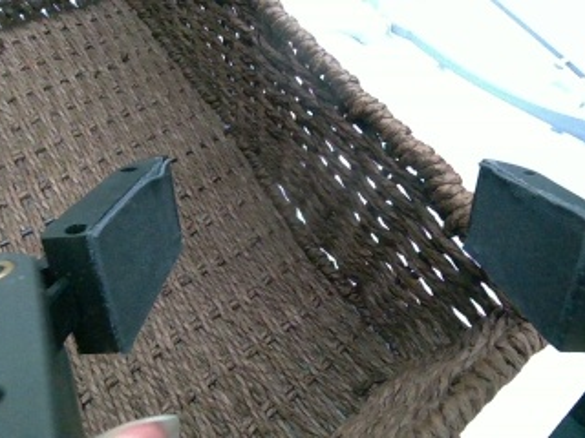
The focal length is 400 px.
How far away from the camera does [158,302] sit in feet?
0.693

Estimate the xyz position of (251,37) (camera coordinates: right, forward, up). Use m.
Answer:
(-0.019, 0.180, 0.083)

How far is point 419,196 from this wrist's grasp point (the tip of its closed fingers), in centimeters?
4.5

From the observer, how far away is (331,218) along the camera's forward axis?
20.0 centimetres

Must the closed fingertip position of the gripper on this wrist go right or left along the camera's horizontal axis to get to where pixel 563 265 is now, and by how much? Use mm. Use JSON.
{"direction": "right", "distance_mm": 45}

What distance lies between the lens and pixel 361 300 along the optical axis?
217mm

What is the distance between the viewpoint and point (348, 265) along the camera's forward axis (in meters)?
0.209

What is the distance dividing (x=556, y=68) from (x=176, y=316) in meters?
0.382

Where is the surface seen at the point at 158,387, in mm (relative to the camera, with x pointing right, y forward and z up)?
(-64, 191, -81)

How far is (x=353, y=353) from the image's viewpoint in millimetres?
207

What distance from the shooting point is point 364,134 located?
14.3 centimetres

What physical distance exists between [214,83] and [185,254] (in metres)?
0.114

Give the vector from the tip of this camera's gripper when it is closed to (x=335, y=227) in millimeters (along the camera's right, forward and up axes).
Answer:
(14, 92, -9)

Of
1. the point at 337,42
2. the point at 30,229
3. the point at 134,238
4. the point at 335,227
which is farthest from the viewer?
the point at 337,42

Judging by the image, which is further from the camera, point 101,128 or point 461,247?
point 101,128

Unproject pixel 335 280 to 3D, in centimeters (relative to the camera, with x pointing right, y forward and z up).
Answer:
(2.4, 22.3, -3.4)

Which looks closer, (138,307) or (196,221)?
(138,307)

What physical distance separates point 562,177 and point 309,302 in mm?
215

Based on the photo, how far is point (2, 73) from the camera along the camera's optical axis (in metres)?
0.277

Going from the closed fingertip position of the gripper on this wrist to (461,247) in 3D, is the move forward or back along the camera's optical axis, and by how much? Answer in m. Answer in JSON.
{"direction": "forward", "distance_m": 0.019}

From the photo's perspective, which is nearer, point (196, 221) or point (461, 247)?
point (461, 247)

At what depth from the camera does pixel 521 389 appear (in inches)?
8.11

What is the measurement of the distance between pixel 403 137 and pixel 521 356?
2.83 inches

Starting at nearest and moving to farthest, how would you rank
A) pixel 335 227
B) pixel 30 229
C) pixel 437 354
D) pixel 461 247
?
pixel 461 247, pixel 437 354, pixel 335 227, pixel 30 229

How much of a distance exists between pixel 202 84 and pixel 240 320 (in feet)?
0.558

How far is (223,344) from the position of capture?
204 mm

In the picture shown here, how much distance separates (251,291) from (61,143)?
0.157 m
